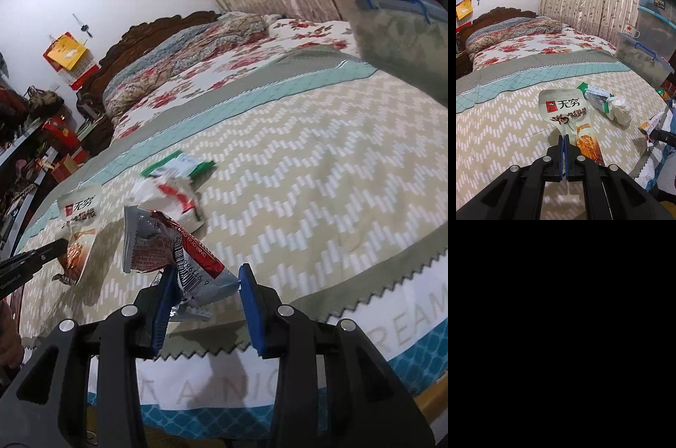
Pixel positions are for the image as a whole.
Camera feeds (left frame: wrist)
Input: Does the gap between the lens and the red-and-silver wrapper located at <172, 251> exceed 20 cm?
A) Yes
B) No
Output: B
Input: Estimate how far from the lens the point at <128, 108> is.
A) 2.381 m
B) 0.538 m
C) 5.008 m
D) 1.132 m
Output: D
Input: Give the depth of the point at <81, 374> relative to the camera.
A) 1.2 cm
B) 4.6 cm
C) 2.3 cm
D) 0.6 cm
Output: B
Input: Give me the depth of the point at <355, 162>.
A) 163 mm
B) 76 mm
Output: A
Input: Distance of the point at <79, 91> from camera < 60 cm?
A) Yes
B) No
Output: B
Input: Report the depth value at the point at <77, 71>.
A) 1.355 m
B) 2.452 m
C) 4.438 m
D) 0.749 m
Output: A
